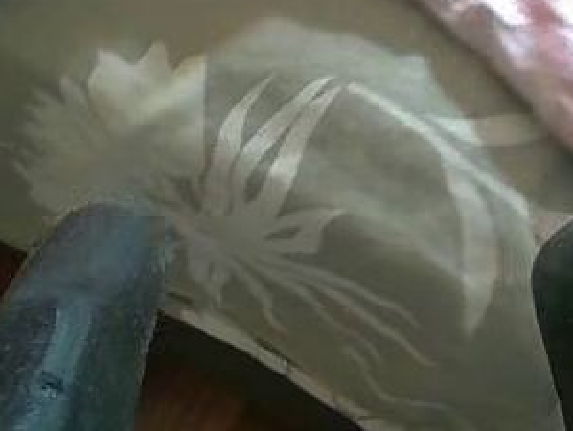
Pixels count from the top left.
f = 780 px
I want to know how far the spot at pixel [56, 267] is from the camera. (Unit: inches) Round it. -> roughly 3 in
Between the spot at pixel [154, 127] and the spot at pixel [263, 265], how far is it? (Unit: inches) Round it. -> roughly 3 in
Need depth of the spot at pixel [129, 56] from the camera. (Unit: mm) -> roughly 289 mm
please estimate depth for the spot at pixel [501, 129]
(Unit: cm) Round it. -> roughly 27 cm
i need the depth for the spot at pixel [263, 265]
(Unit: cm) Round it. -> roughly 34 cm
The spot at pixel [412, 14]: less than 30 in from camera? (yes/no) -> yes
